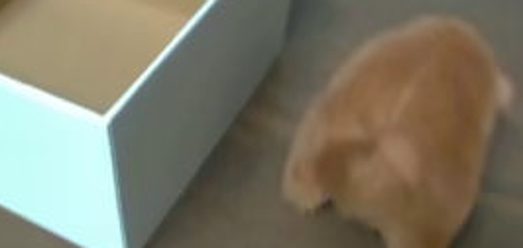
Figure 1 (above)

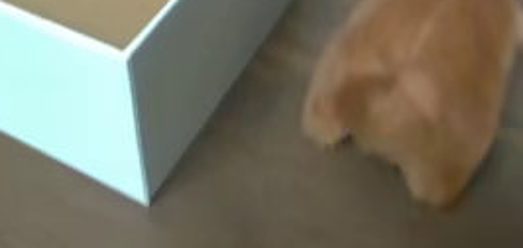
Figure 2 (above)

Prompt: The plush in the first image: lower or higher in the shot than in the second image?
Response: Lower.

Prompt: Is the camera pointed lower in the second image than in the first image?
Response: Yes.

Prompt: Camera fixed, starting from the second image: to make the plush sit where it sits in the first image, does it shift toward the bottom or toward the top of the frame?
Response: Toward the bottom.

